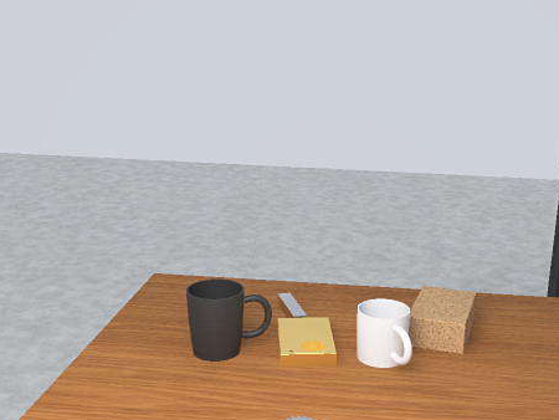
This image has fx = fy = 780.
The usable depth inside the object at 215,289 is 3 inches.
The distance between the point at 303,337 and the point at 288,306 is 5 inches.
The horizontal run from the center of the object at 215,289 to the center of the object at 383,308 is 9 inches.
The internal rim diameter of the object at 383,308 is 3 inches.
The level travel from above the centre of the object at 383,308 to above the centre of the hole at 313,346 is 4 inches.
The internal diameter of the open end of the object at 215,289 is 3 inches.
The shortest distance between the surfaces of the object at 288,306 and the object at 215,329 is 3 inches.
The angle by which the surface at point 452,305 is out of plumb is 90°.
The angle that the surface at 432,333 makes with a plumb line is 0°.
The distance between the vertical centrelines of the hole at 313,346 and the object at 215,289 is 5 inches.
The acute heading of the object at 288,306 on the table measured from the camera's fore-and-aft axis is 15°.
